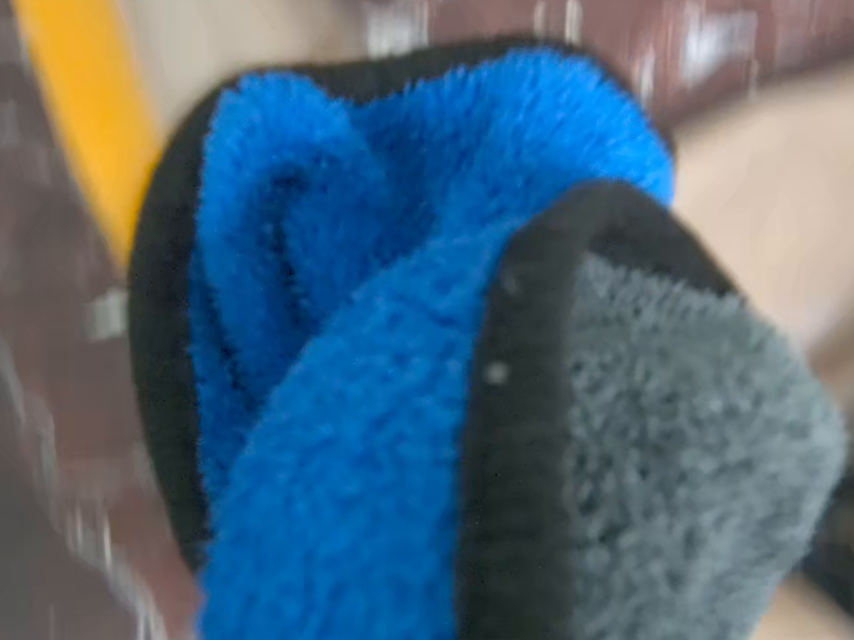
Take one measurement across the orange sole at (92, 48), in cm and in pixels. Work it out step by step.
Physical size ≈ 2.5 cm
Opposite edges: (33, 67), (128, 38)
Apparent size = √((128 - 33)² + (67 - 38)²) = 99 px
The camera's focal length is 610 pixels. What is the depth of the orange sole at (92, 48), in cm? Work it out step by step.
Depth = focal length · physical size / apparent size = 610 · 2.5 / 99 = 15.4 cm
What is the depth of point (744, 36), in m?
0.179
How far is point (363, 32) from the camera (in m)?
0.168
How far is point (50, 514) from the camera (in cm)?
16.1
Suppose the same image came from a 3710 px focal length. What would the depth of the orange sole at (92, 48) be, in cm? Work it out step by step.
Depth = focal length · physical size / apparent size = 3710 · 2.5 / 99 = 93.7 cm
